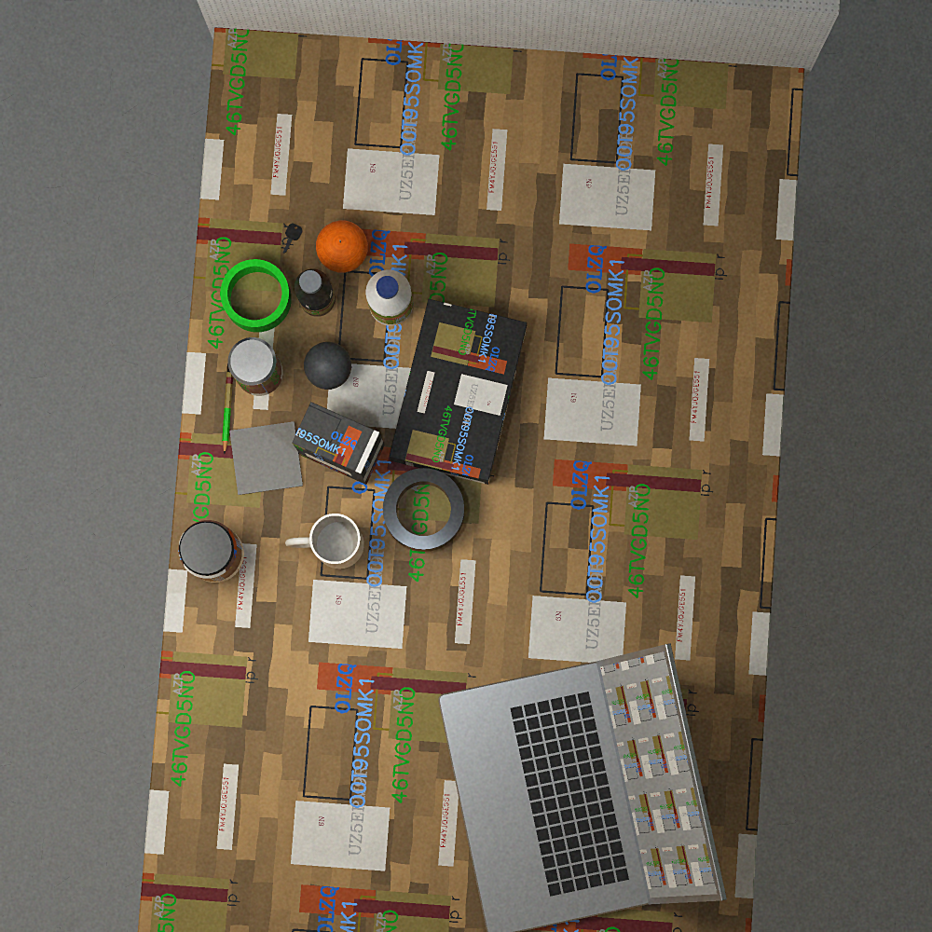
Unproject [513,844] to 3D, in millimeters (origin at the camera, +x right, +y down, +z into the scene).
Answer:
(65, 521, 3554)

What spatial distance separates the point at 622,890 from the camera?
354.6 cm

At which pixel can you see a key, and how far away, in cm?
[292,235], 365.1 cm

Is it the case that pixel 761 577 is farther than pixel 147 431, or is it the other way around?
pixel 147 431

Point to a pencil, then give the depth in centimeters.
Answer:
(227, 409), 362.1 centimeters

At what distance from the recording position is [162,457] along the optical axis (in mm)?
4515

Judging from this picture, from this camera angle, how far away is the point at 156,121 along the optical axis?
4575mm

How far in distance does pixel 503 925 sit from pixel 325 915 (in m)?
0.25

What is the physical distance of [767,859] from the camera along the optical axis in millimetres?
4436

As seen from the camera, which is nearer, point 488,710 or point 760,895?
point 488,710

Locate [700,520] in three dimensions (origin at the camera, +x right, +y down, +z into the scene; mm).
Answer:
(327, 76, 3608)

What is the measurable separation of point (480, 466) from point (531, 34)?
1.993ft

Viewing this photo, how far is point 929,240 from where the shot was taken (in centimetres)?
454.1

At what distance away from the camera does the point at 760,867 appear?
443.5 cm

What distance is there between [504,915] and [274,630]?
506mm

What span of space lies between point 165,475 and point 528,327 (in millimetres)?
1088

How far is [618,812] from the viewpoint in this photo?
11.670ft

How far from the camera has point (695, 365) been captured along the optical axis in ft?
11.91
